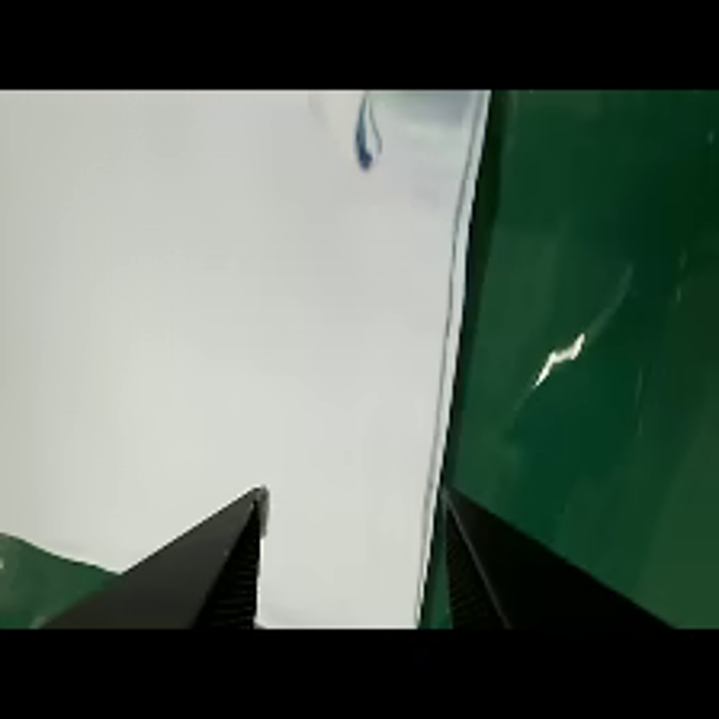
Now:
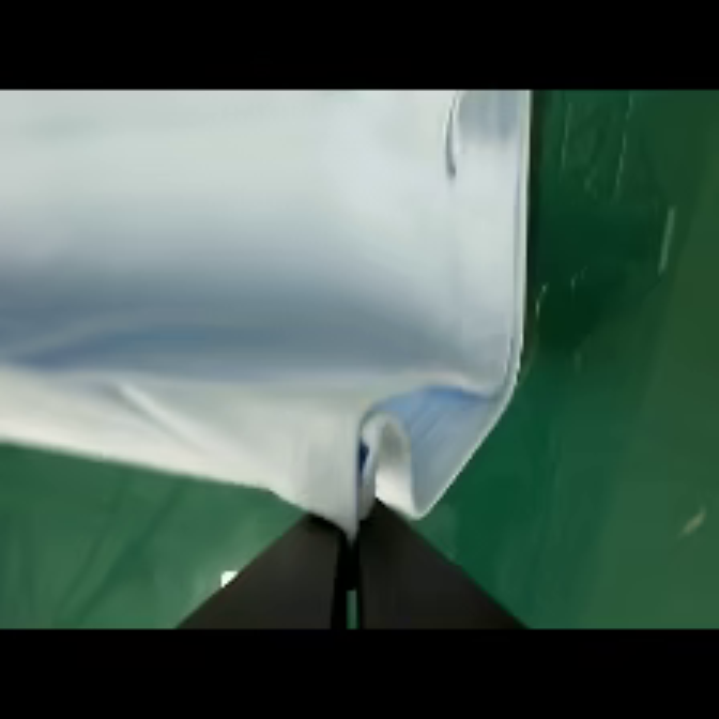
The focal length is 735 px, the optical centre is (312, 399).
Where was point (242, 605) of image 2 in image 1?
on the gripper
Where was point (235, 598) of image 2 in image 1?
on the gripper
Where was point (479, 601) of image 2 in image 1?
on the gripper
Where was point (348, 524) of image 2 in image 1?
on the gripper
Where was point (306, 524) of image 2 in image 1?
on the gripper
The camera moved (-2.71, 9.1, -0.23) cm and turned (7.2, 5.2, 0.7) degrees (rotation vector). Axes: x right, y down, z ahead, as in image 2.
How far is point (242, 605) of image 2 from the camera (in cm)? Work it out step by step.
In image 1: it moves with the camera, so can't triangulate
Depth by eye ≈ 11.0 cm
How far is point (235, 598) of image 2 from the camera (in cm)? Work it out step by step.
In image 1: it moves with the camera, so can't triangulate
Depth by eye ≈ 11.2 cm
